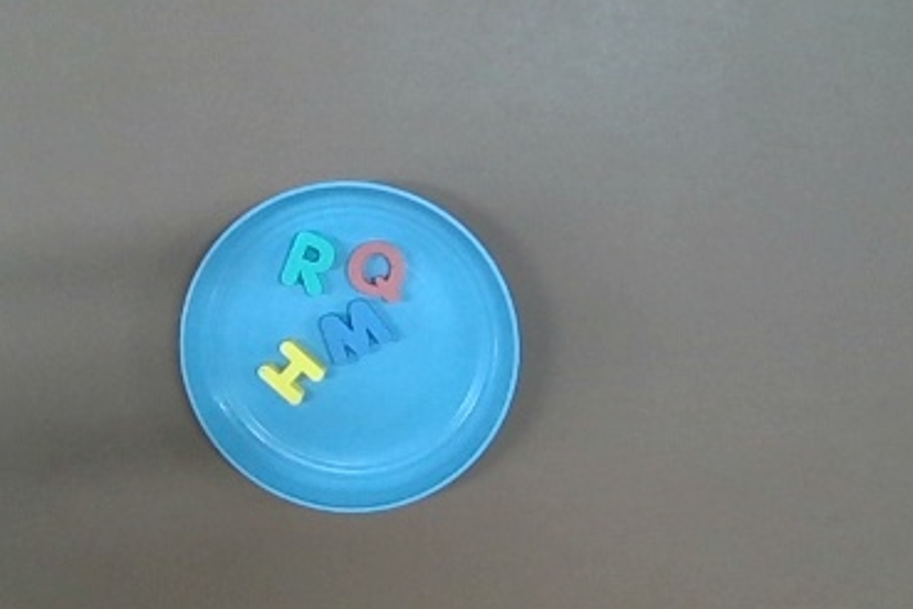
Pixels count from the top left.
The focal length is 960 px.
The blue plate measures 19.6 centimetres across.
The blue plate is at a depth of 56.6 centimetres.
